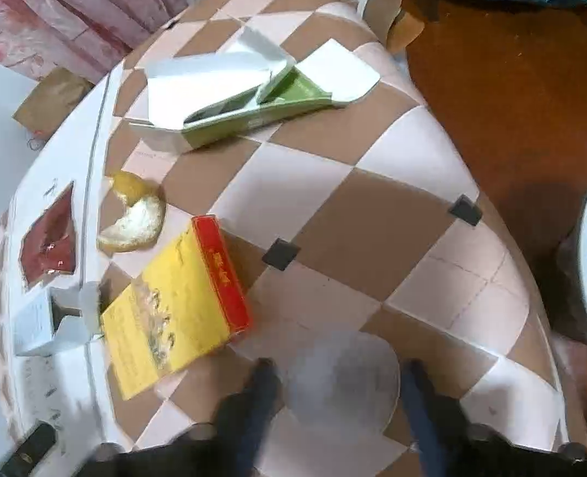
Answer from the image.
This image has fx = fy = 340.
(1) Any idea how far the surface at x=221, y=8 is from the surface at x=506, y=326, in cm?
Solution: 28.8cm
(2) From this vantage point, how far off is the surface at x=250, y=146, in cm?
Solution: 17.0cm
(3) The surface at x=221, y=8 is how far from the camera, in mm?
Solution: 224mm
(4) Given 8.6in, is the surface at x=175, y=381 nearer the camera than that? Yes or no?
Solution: yes
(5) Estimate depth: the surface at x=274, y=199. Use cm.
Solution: 15.6cm
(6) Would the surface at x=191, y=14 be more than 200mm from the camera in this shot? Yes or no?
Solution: yes
